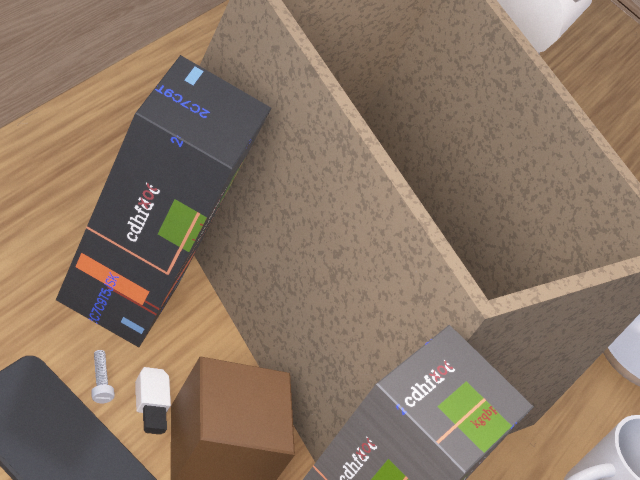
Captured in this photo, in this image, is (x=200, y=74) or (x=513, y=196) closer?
(x=200, y=74)

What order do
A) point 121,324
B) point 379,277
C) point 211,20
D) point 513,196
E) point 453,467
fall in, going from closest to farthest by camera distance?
point 453,467 → point 379,277 → point 121,324 → point 513,196 → point 211,20

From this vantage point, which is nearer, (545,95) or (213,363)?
(213,363)

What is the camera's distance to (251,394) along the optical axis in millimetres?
883

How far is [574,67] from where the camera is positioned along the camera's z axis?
4.586ft

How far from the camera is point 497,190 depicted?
3.365 feet

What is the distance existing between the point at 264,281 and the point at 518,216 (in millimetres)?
202

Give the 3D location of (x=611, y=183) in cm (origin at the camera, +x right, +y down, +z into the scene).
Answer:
(20.3, -3.9, 93.7)

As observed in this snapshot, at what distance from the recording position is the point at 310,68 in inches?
34.33

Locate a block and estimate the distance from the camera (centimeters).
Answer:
(231, 423), 86.2 centimeters

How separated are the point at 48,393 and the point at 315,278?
19.3 cm

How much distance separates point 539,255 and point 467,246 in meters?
0.076

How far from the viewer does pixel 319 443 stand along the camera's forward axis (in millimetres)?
941

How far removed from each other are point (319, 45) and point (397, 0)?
6.9 centimetres

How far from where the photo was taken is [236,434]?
85.8 centimetres

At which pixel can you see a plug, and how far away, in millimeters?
(153, 399), 913 millimeters

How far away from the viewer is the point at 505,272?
1035 mm

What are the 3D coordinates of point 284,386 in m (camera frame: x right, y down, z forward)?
(-0.024, 0.098, 0.898)

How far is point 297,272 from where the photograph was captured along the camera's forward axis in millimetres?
925
